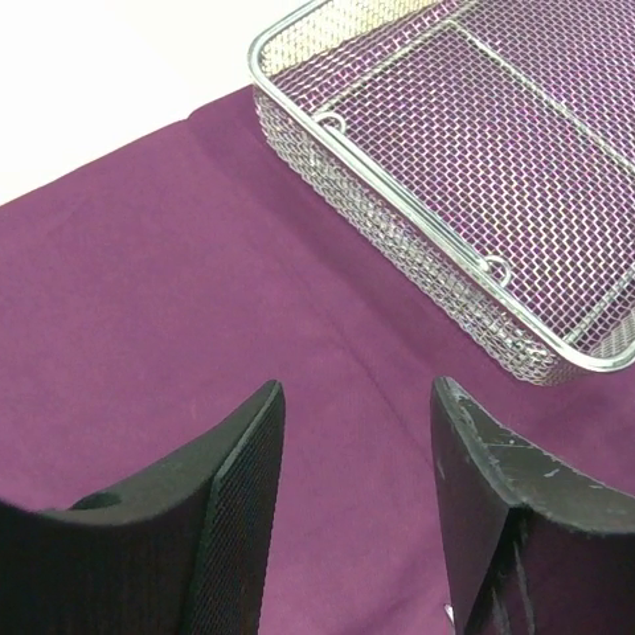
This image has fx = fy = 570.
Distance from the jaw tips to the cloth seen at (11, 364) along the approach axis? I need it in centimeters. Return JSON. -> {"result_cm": 9}
